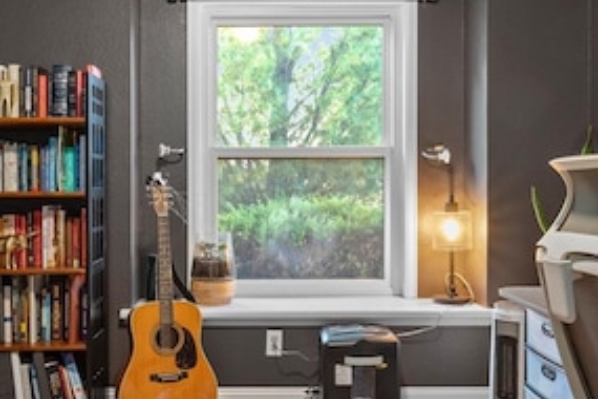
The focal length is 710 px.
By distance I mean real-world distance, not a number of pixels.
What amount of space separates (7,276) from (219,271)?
0.99 metres

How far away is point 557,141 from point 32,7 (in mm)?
2583

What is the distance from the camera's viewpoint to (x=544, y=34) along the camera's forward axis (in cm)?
348

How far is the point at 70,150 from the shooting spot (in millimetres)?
2970

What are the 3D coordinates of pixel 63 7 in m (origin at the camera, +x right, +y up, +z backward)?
(-1.12, 0.92, -3.28)

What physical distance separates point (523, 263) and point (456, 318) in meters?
0.41

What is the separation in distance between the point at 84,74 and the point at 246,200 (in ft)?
3.75

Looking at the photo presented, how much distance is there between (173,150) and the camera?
355cm

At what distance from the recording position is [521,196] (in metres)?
3.48

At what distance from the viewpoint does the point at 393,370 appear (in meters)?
3.19

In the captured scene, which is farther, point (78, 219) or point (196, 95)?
point (196, 95)

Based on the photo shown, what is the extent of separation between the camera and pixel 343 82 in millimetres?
3751

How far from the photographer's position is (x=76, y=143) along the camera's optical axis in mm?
2976

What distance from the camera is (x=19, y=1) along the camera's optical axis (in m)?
3.26

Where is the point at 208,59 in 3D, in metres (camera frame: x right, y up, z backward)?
(-0.48, 0.73, -3.65)

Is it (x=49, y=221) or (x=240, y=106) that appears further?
(x=240, y=106)

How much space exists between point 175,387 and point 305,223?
1.18m

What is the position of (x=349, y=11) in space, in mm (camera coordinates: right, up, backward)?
(255, 980, -3708)

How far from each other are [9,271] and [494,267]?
221 centimetres

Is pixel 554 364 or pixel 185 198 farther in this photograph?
pixel 185 198

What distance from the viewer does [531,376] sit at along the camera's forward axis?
290cm
